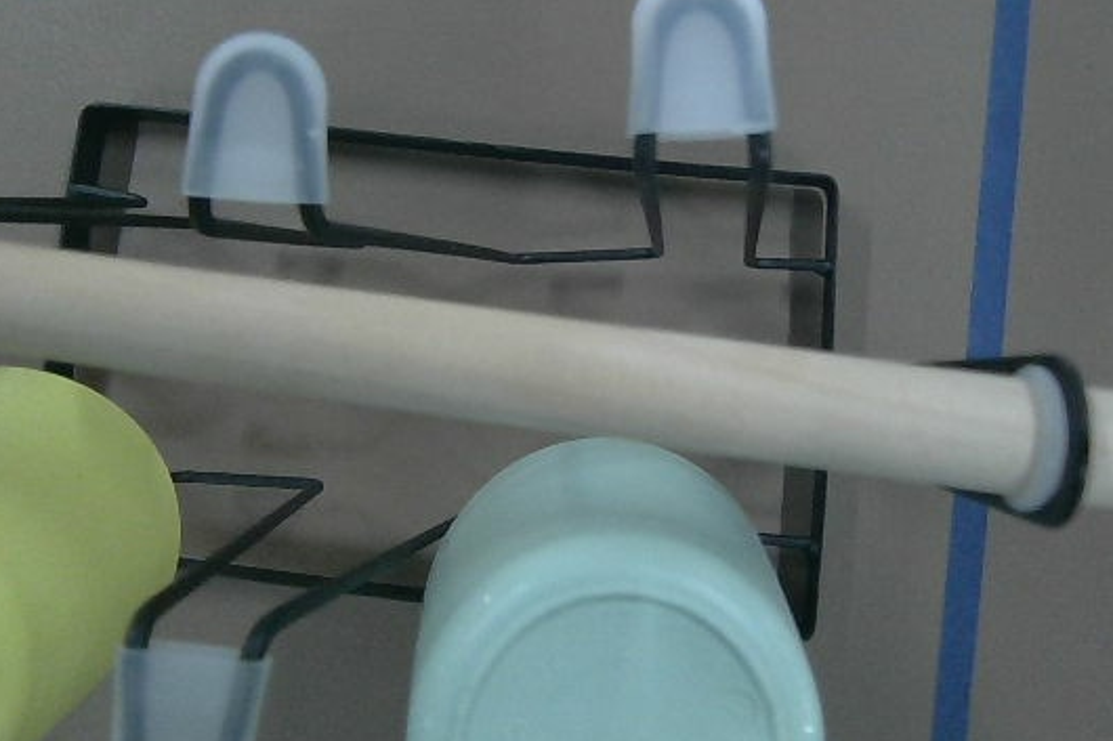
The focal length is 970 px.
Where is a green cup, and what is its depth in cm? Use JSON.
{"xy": [614, 637], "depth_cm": 13.1}
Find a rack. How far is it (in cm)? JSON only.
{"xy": [828, 318], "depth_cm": 28.7}
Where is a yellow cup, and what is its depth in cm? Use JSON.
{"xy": [26, 572], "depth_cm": 14.9}
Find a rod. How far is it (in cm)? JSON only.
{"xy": [551, 364], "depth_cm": 11.4}
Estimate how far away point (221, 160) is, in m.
0.14
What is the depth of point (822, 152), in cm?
29.5
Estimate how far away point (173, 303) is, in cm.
11.7
